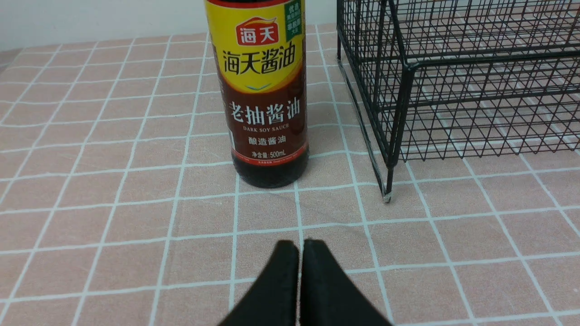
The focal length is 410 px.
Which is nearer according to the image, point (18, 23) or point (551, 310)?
point (551, 310)

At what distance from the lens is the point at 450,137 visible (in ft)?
1.25

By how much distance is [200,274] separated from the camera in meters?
0.29

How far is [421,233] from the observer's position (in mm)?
305

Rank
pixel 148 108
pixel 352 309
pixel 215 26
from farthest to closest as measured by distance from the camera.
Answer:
pixel 148 108
pixel 215 26
pixel 352 309

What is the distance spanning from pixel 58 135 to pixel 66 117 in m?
0.03

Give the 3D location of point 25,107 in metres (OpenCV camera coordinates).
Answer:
(-0.299, -0.067, 0.461)

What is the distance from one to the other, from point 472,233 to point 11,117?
47.4 centimetres

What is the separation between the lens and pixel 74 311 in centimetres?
27.2

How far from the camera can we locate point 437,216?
317 millimetres

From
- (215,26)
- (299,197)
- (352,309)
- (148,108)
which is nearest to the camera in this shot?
(352,309)

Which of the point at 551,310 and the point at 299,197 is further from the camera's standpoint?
the point at 299,197

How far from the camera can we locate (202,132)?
0.41m

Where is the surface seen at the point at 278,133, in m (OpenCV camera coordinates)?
(-0.010, -0.026, 0.302)

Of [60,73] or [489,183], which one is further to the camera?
[60,73]

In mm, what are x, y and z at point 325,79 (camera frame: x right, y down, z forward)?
(39, -103, 478)

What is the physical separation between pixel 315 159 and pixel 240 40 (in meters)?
0.15

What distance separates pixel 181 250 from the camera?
305 millimetres

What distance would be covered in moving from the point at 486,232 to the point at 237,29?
0.23m

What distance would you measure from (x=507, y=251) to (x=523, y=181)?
3.15 inches

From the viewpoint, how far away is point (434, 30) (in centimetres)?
55.6

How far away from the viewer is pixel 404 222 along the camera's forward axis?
0.31m

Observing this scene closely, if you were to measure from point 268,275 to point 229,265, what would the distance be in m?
0.21
